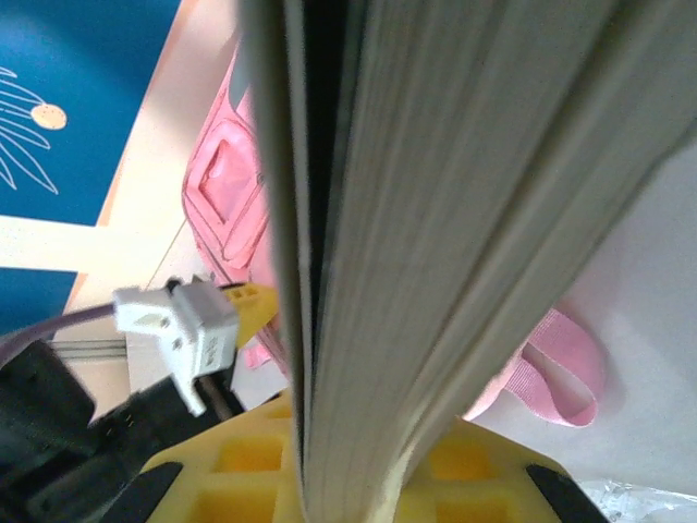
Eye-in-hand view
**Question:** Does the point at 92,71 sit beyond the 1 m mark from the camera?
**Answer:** No

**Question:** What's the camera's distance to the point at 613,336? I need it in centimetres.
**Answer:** It's roughly 23.2 cm from the lens.

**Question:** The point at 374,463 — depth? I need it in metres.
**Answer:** Somewhere near 0.061 m.

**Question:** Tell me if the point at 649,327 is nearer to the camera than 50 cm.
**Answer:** Yes

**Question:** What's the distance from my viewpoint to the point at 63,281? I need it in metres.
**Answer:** Its depth is about 0.746 m.

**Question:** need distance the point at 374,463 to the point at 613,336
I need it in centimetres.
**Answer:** I'd say 22.3 cm.

